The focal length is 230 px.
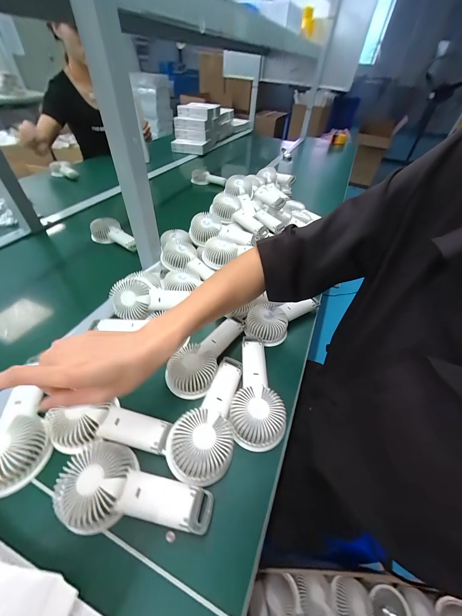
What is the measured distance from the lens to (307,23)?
0.990 meters

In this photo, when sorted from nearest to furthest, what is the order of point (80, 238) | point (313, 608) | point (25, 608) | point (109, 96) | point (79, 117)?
1. point (25, 608)
2. point (109, 96)
3. point (313, 608)
4. point (80, 238)
5. point (79, 117)

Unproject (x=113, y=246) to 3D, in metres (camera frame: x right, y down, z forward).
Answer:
(-0.350, -0.184, 0.686)

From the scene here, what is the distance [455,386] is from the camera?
0.182 metres

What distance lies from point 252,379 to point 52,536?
1.006 ft

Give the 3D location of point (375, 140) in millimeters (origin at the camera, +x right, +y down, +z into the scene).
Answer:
(1347, -1562, 2150)

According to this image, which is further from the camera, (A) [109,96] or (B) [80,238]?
(B) [80,238]

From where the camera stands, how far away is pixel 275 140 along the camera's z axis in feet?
6.060

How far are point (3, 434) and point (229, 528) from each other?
1.018 ft

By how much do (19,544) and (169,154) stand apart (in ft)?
5.002

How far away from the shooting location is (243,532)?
0.283m

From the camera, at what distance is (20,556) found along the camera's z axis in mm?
245

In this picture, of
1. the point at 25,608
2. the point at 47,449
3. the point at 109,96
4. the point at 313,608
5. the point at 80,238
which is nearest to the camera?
the point at 25,608

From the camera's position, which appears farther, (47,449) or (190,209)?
(190,209)

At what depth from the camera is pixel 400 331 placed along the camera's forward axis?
0.798 ft

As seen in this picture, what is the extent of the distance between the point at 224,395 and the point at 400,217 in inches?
12.44

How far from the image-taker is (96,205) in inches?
34.29

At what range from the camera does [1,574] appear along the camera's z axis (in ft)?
0.731

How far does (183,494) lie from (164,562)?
0.217ft

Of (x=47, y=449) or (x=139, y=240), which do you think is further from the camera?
(x=139, y=240)

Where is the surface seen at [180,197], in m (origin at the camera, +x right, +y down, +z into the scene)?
(-0.211, -0.463, 0.968)

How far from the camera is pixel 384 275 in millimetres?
267

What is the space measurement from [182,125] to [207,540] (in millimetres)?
1658
